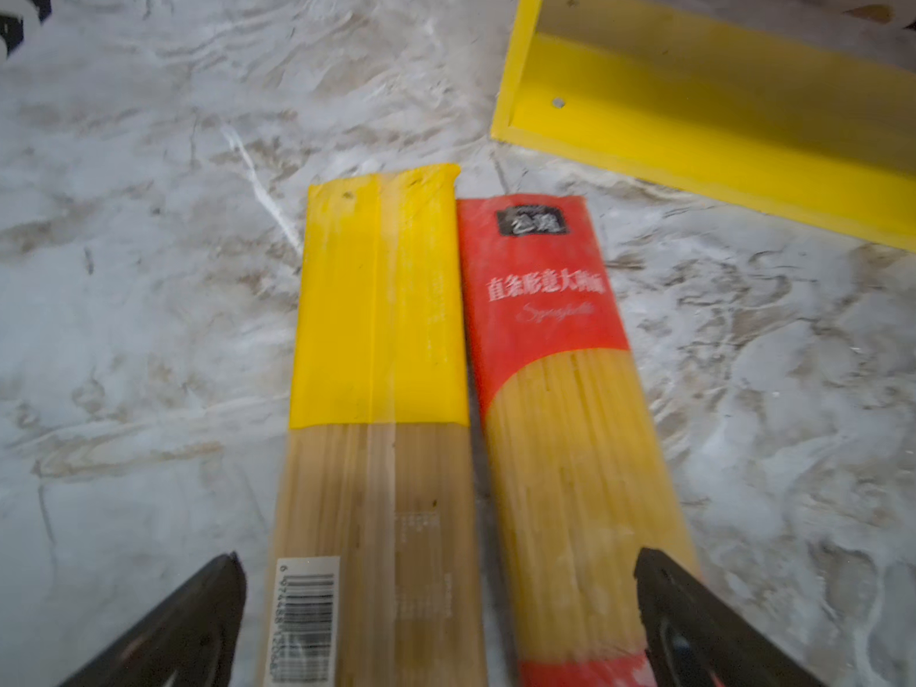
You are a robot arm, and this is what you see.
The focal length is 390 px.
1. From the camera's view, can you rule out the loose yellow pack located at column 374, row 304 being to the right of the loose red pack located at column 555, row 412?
yes
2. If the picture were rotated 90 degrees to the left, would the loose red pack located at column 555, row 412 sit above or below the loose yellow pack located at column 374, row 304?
above
